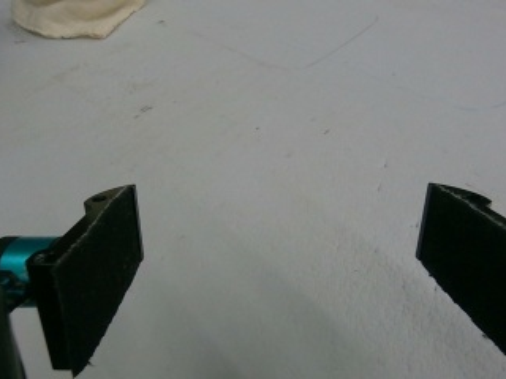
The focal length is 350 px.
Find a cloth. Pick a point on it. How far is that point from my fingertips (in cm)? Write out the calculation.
Where the fingertips would meet: at (270, 209), depth ≈ 11.2 cm
Cloth: at (75, 16), depth ≈ 32.7 cm
Forward = object depth − fingertip depth = 32.7 − 11.2 = 21.5 cm
Right of the fingertips ≈ -17.0 cm
Down from the fingertips ≈ -17.2 cm
Total distance = √(forward² + right² + down²) = √(21.5² + (-17.0)² + (-17.2)²) = 32.4 cm
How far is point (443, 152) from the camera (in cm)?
20.1
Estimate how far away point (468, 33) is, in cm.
29.3
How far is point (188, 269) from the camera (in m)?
0.160
